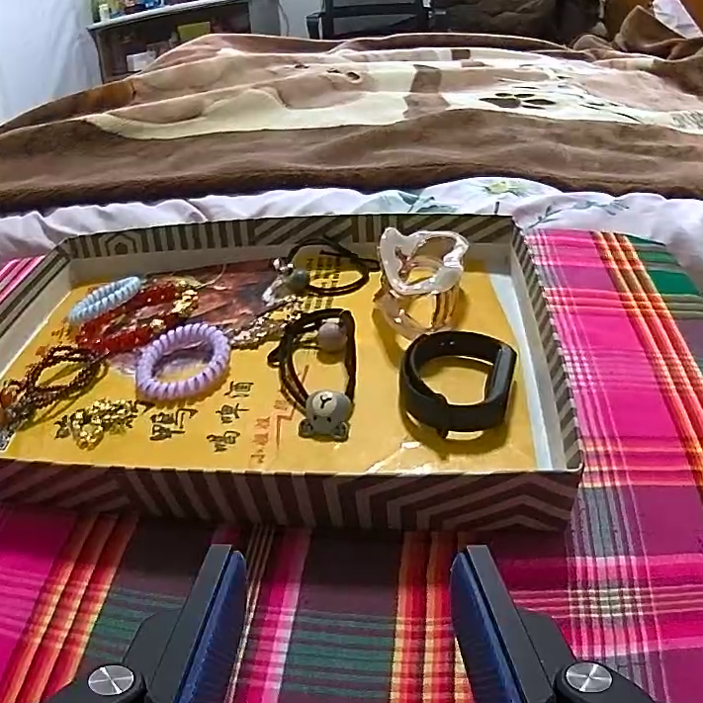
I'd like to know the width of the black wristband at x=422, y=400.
0.050 meters
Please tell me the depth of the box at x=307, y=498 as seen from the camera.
0.221 meters
